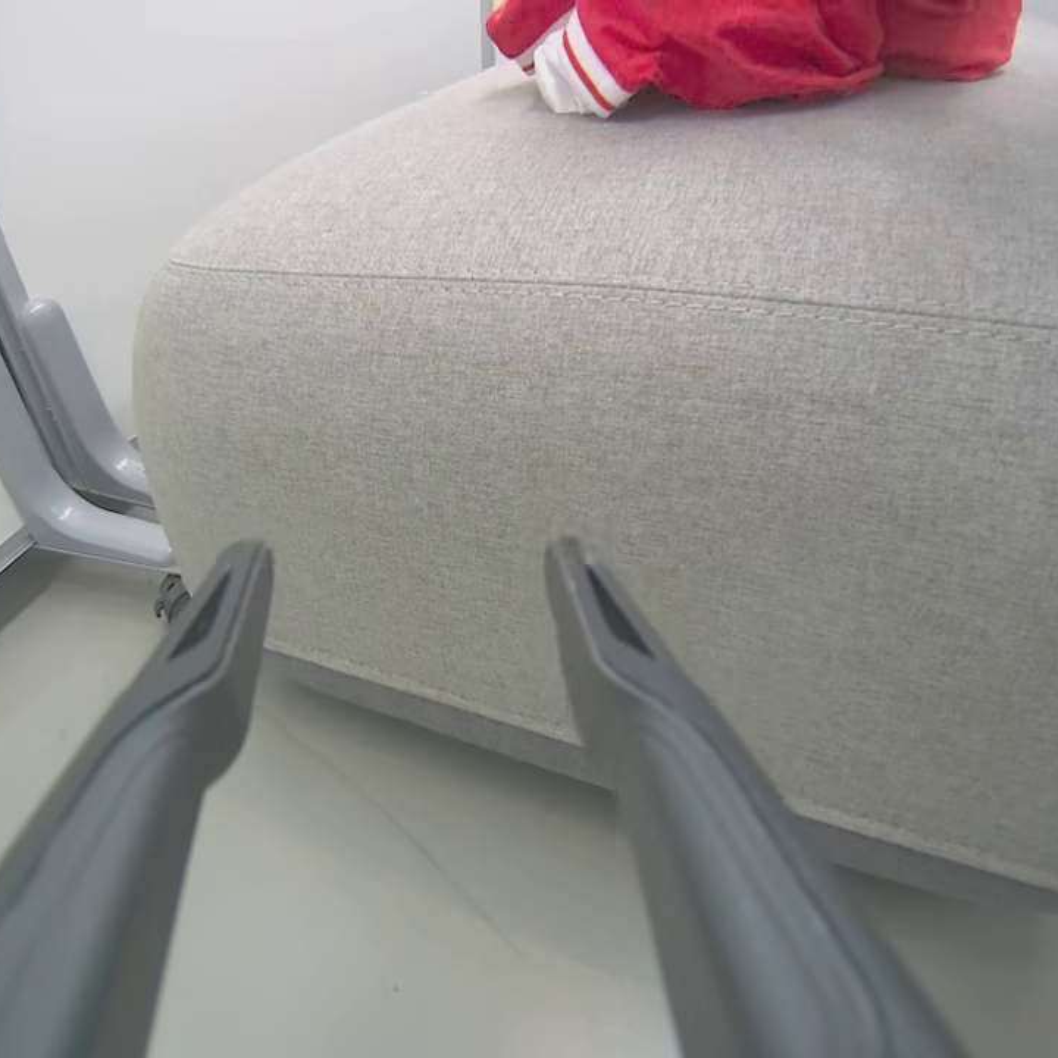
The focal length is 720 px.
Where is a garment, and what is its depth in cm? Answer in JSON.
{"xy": [731, 53], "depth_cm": 28.6}
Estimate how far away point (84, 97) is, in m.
0.591
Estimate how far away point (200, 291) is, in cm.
33.4
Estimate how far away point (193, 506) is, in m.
0.382
